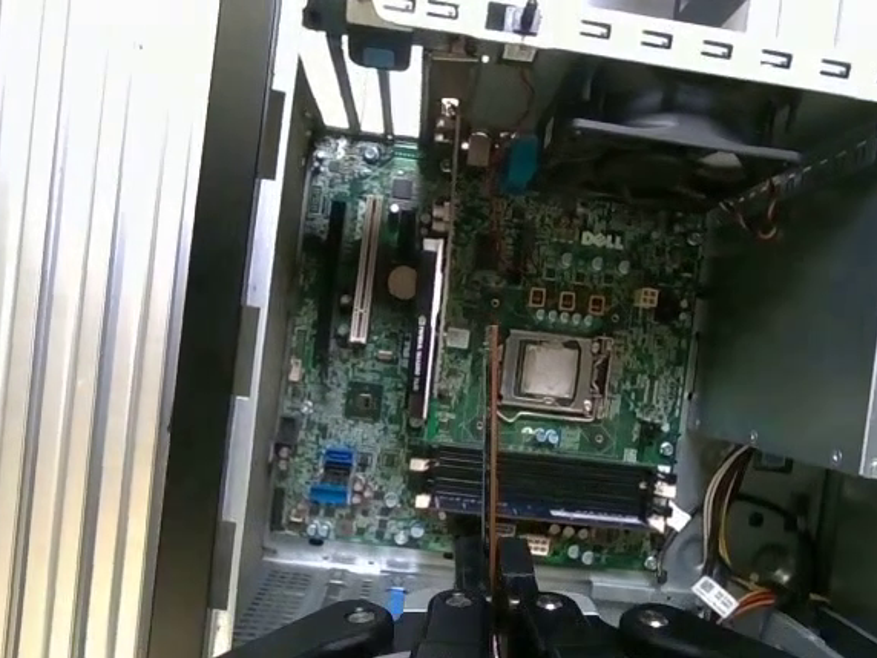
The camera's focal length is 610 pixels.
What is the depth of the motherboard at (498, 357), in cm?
37.6
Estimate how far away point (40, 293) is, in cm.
37.1
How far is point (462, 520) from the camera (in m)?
0.368
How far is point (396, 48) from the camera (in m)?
0.232
